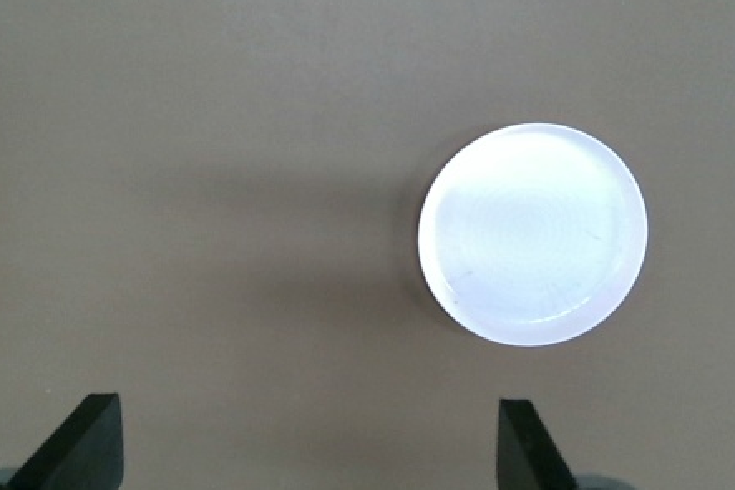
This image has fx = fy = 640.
[request] What lateral offset do the fingertips have to make up to be aligned with the white round plate at (533,235)? (in centimetres) Digits only. Use signs: + is right.
[reply] 15.9
[request] Depth estimate for the white round plate at (533,235), please. (in centimetres) Digits only.
[reply] 52.8
